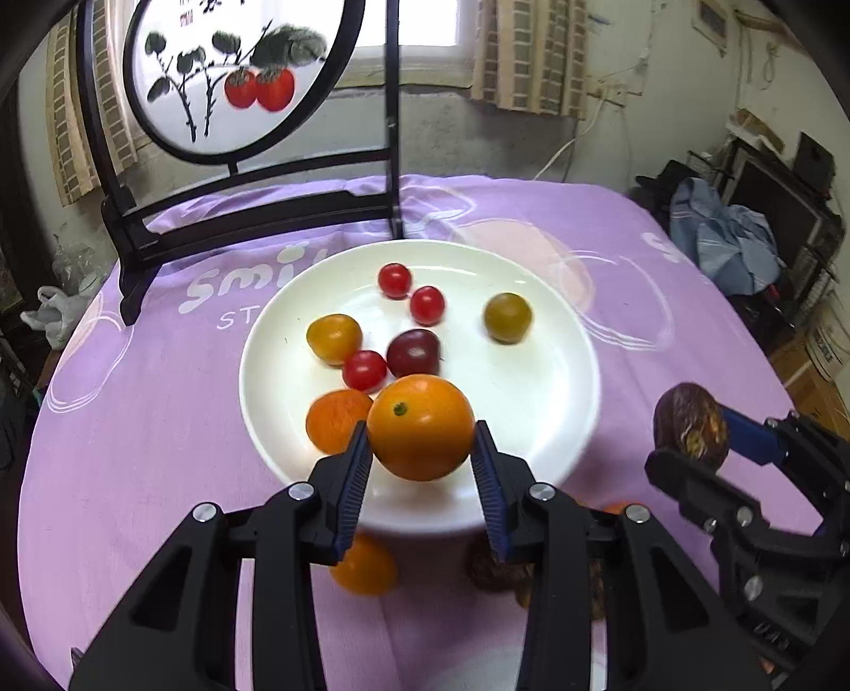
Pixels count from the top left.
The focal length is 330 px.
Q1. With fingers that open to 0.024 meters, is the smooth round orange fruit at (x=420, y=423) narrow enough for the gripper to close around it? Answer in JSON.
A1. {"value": false}

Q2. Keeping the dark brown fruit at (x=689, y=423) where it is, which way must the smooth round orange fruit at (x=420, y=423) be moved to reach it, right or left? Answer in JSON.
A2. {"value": "right"}

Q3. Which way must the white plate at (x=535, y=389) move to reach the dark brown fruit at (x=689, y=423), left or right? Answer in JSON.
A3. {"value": "right"}

